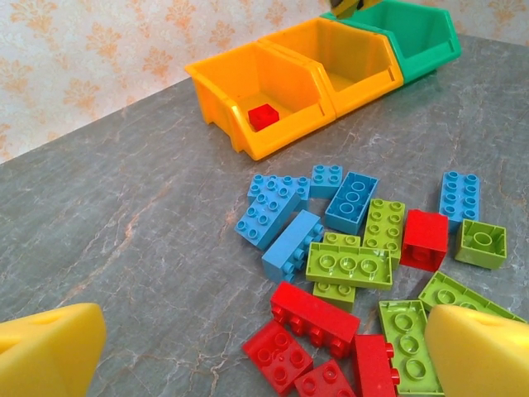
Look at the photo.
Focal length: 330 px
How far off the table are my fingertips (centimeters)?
16.7
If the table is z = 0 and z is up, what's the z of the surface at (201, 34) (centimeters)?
5.2
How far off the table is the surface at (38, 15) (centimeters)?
15.4
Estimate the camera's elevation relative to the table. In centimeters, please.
25.8
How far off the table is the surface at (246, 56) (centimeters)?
6.5
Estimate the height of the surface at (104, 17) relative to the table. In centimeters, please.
12.7
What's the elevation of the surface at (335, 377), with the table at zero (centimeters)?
2.3
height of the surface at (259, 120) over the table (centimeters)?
2.3
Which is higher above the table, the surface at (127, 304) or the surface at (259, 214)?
surface at (259, 214)
